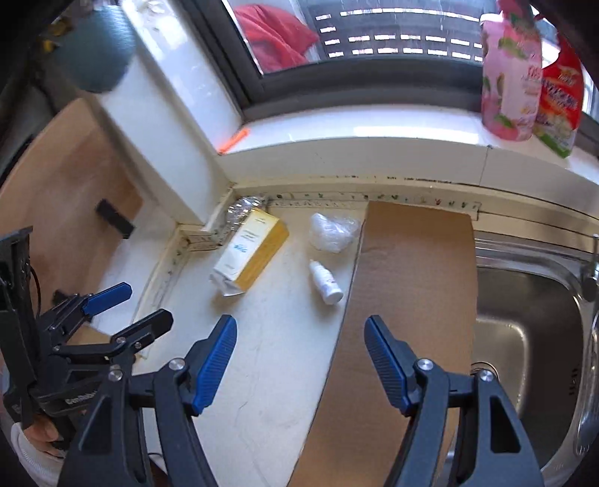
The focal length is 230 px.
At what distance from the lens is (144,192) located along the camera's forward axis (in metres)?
0.323

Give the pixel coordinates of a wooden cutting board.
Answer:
[63,180]

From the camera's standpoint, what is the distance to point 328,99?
0.320 m

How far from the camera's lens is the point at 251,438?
216 mm

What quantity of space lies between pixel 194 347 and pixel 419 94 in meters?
0.415

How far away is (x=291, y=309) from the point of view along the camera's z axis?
29.4 cm

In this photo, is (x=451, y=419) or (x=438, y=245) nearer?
(x=451, y=419)

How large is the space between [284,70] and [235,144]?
17.7cm

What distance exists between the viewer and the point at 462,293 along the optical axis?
0.222m

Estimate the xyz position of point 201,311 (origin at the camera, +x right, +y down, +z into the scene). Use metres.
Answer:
(-0.158, 0.086, 0.339)

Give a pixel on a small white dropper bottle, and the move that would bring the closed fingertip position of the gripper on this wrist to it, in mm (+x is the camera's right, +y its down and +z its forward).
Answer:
[325,281], offset (30, -9, 141)

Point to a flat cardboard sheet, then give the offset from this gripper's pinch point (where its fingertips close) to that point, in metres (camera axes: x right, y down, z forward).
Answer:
[408, 300], offset (0.125, 0.013, 0.114)

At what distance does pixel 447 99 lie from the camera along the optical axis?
241 mm

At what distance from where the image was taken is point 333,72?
30.0cm

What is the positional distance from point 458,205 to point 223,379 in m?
0.419

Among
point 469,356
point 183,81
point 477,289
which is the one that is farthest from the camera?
point 183,81

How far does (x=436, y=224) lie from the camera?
27.7 cm

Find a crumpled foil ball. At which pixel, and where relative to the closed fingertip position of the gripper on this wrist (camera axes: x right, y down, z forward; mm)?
(241, 207), offset (-99, -120, 241)

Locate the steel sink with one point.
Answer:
(523, 329)

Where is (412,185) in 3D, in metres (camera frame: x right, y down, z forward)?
(0.161, -0.103, 0.289)

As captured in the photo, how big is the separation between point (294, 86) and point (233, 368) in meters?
0.479

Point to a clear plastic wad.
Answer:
[331, 232]
